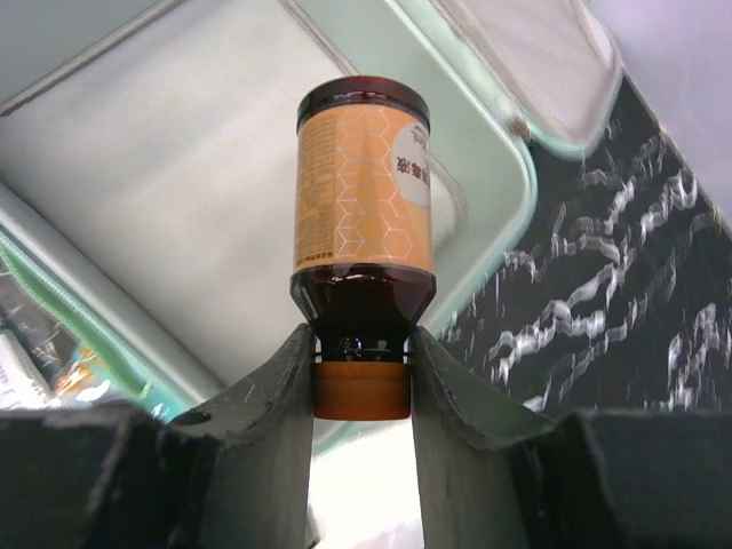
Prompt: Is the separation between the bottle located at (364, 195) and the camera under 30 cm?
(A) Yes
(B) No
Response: A

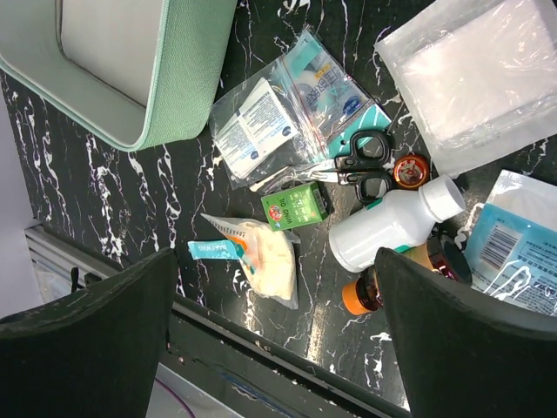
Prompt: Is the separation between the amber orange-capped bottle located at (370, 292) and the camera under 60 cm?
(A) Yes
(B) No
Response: A

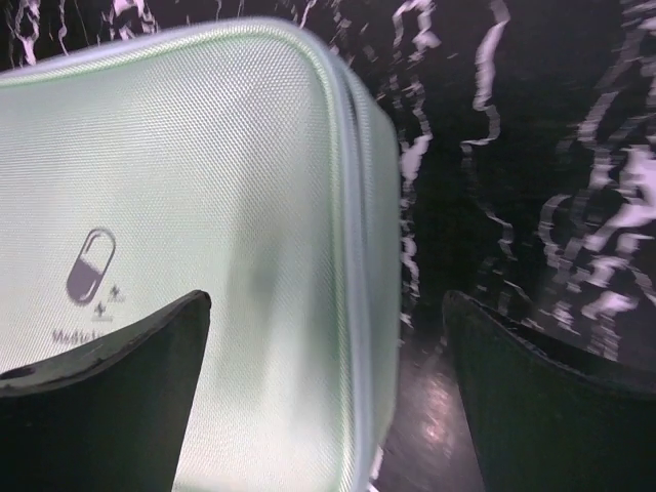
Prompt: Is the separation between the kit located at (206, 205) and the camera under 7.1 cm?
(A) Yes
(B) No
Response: B

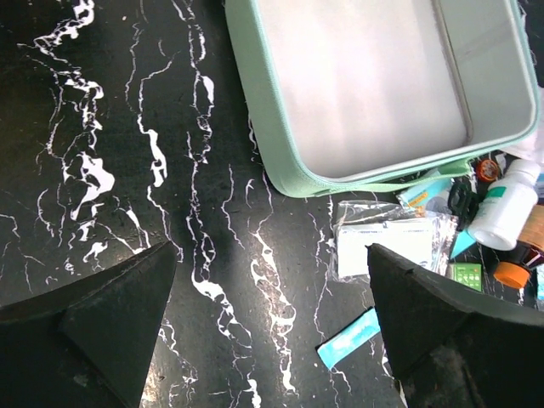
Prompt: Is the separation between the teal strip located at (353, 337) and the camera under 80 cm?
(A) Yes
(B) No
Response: A

